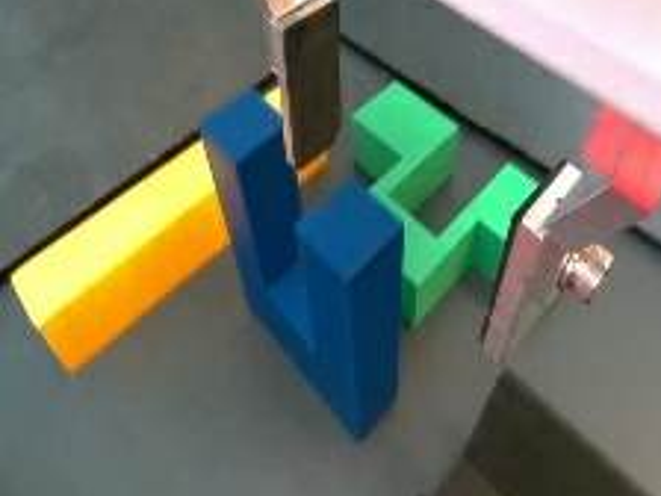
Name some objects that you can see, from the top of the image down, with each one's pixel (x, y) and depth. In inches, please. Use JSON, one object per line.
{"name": "yellow block", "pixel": [272, 98], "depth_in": 12.5}
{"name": "green block", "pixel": [402, 143], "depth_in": 12.1}
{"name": "blue U-shaped block", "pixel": [326, 281], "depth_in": 6.9}
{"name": "yellow block", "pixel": [95, 281], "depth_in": 9.8}

